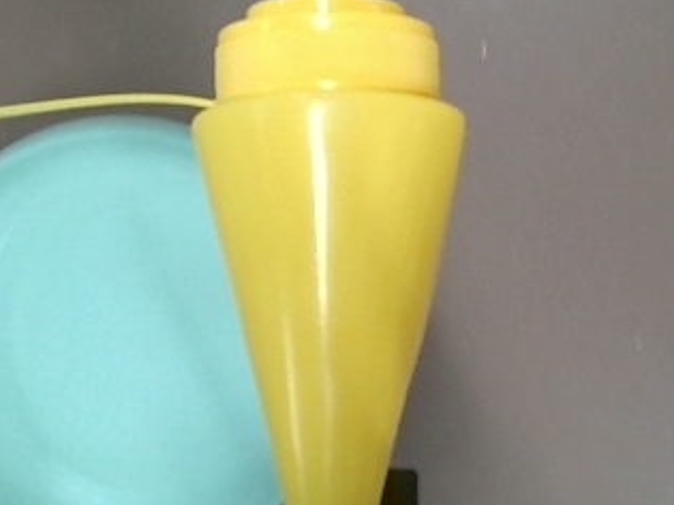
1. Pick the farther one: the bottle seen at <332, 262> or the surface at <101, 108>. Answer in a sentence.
Seen from the camera, of the bottle seen at <332, 262> and the surface at <101, 108> the further one is the surface at <101, 108>.
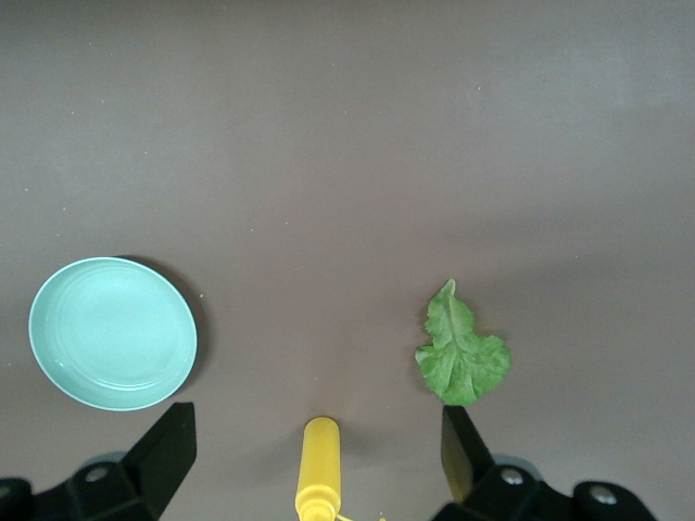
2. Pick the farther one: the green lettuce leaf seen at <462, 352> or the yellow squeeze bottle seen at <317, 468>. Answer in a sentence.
Seen from the camera, of the green lettuce leaf seen at <462, 352> and the yellow squeeze bottle seen at <317, 468> the further one is the green lettuce leaf.
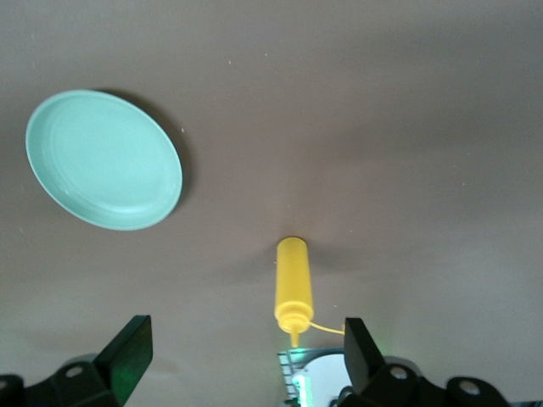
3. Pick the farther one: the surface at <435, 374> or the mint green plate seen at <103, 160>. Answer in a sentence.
Seen from the camera, of the surface at <435, 374> and the mint green plate seen at <103, 160> the further one is the surface at <435, 374>.
